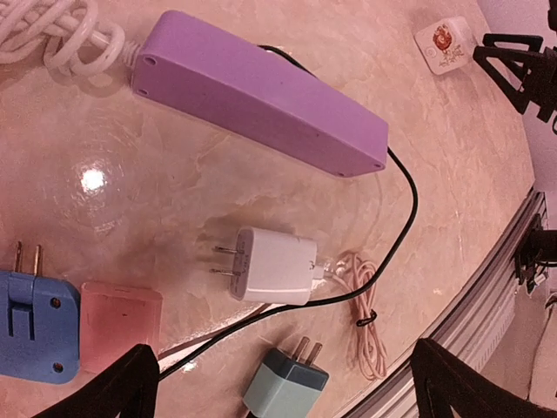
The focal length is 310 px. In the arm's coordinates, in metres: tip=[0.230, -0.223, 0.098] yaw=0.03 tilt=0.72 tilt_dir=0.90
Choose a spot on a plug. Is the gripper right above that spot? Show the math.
Plug: pixel (287, 387)
Where the gripper would land: (206, 307)
Error right in the image ≈ 0.039 m
Error up in the image ≈ -0.052 m
Image right, in the arm's axes = (cos(yaw), sin(yaw)) = (cos(0.03), sin(0.03)) = (1.000, 0.030)
Image up, in the arm's axes = (-sin(yaw), cos(yaw)) = (-0.030, 1.000)
Move = error right * image right + error up * image up = 0.039 * (1.000, 0.030) + (-0.052) * (-0.030, 1.000) = (0.041, -0.051) m
Goal = tip + move = (0.230, -0.223) + (0.041, -0.051) = (0.271, -0.274) m
Length of the move = sqrt(0.041^2 + (-0.051)^2) = 0.065 m
Lined up (within 0.02 m)? 0.065 >= 0.02, so no
